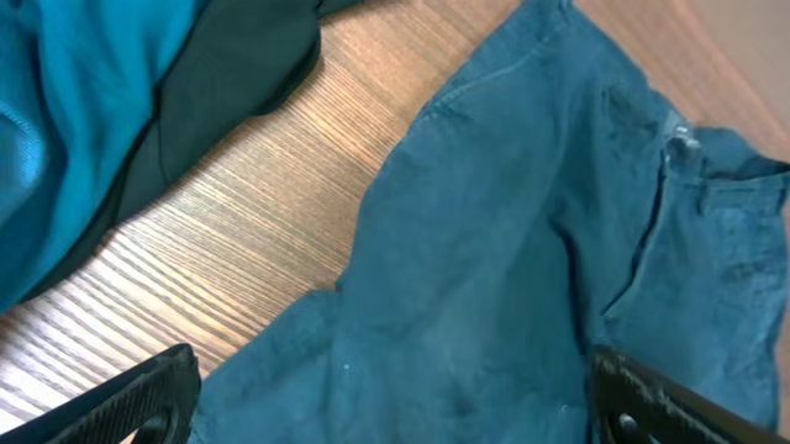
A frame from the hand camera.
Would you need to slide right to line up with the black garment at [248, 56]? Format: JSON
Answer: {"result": false}
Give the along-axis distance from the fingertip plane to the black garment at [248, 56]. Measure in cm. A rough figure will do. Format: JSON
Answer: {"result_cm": 17}
